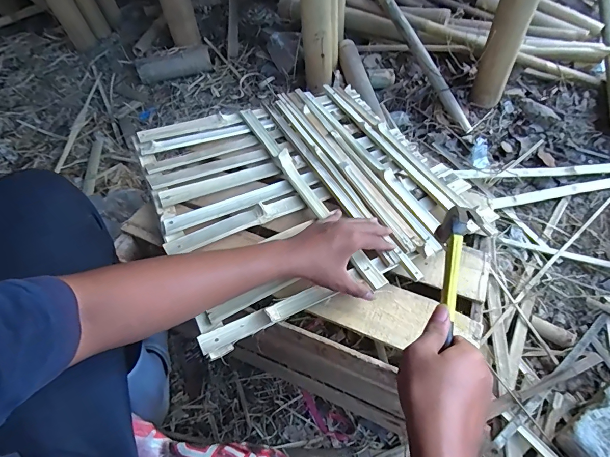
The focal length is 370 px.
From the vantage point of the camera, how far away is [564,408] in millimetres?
752

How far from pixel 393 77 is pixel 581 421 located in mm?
1092

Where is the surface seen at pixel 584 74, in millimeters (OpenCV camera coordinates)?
(954, -526, 1243)

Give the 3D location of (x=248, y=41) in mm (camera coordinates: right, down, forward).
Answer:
(-219, -728, 1448)

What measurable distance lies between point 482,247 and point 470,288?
9.0cm

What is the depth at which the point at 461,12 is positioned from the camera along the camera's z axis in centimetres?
127.3

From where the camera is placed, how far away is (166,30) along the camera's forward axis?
55.28 inches

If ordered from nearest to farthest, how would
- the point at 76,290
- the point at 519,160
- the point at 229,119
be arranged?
the point at 76,290
the point at 229,119
the point at 519,160

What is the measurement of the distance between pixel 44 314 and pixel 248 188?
1.288ft

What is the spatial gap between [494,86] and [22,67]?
5.603 ft

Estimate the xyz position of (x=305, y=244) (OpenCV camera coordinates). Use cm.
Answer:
(0.0, 2.1, 48.0)

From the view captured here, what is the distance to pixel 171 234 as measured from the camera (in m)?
0.597

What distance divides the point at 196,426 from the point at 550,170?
1.139 meters

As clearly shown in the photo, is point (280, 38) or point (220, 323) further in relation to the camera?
point (280, 38)

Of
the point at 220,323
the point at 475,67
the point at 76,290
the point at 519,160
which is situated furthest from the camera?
the point at 475,67

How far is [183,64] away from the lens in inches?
52.73

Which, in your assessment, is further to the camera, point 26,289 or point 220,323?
point 220,323

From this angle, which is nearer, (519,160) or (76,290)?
(76,290)

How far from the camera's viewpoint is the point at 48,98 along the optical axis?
132.4cm

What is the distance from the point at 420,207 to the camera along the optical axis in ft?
2.065

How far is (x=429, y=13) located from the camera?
1326mm

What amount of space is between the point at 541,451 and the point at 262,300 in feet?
2.064

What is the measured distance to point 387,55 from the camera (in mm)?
1350
